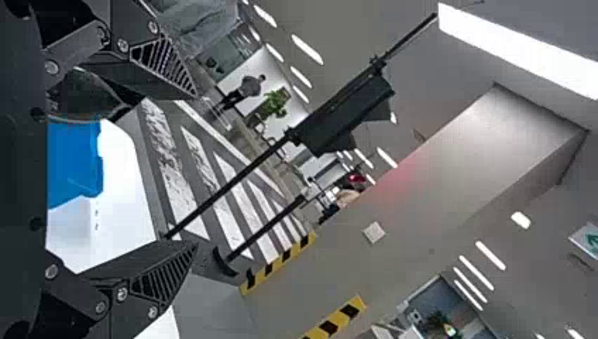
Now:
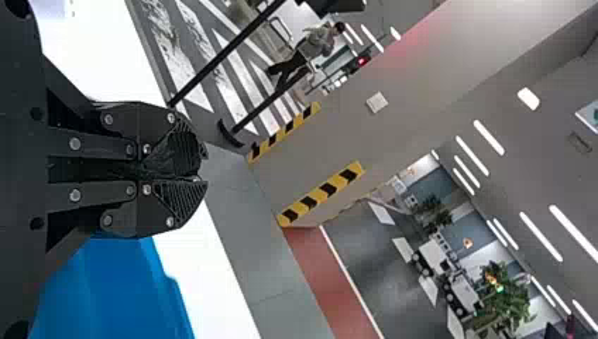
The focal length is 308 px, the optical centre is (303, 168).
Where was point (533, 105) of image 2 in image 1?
[525, 224]
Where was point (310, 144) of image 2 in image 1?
[309, 275]
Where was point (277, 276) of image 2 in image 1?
out of view
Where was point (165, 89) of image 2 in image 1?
[164, 220]
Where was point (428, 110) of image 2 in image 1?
[426, 241]
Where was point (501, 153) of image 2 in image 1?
[502, 268]
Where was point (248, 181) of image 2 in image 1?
[242, 318]
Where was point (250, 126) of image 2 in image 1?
[246, 252]
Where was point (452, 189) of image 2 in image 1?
[456, 303]
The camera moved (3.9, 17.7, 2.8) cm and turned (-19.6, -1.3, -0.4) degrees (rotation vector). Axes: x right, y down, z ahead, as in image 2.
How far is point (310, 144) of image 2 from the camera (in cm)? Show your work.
In image 1: (309, 275)
Lens distortion: small
With the camera's turn undone = (309, 275) rotated by (19.6, 1.3, 0.4) degrees = (315, 166)
Disparity in y = 166 - 144 = 22 px
Pixels from centre = 166 - 168 = -2 px
Depth = (focal length × move down - pixels from centre × move ahead) / disparity = (308 × 17.7 - (-2) × 2.8) / 22 = (5451.6 - (-5.6)) / 22 = 5457.2 / 22 = 248.1 cm
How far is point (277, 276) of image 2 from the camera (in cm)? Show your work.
In image 1: out of view, so can't triangulate
Depth by eye ≈ 200.1 cm
